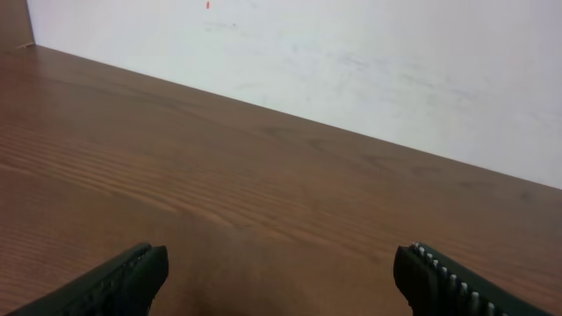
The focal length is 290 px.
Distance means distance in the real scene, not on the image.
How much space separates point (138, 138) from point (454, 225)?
488mm

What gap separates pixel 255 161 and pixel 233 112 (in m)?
0.163

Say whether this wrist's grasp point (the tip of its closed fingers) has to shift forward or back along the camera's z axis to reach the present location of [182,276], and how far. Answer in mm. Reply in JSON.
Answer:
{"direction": "forward", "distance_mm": 161}

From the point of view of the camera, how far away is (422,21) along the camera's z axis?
508mm

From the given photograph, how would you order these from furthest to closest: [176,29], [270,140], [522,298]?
1. [176,29]
2. [270,140]
3. [522,298]

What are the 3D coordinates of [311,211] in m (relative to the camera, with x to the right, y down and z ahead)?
(0.037, 0.069, 0.375)

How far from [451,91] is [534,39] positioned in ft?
0.495

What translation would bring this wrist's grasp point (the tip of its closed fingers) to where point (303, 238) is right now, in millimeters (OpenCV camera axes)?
(25, 59, 236)

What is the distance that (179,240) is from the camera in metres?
0.286

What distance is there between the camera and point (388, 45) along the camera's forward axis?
20.98 inches

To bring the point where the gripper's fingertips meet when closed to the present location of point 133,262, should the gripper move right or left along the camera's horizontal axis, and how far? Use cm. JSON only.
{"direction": "left", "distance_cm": 4.2}

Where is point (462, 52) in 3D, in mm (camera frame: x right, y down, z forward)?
(335, -198, 527)

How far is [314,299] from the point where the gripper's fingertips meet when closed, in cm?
20.4

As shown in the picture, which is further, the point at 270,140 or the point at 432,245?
the point at 270,140

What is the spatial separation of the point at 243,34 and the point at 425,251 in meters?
0.547

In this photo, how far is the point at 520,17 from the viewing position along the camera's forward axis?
0.492 metres

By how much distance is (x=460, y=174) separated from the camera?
588 millimetres

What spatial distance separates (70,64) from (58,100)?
6.59 inches

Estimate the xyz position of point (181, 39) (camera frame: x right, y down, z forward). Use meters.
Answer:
(-0.202, -0.237, 0.563)

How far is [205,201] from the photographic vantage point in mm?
341

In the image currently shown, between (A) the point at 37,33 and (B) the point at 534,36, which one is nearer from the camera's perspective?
(B) the point at 534,36

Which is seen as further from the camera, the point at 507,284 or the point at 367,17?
the point at 367,17

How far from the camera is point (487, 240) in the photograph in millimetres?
418

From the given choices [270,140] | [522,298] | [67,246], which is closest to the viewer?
[67,246]

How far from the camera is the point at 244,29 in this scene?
54.3cm

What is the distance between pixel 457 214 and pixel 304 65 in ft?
1.249

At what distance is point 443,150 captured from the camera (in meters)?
0.634
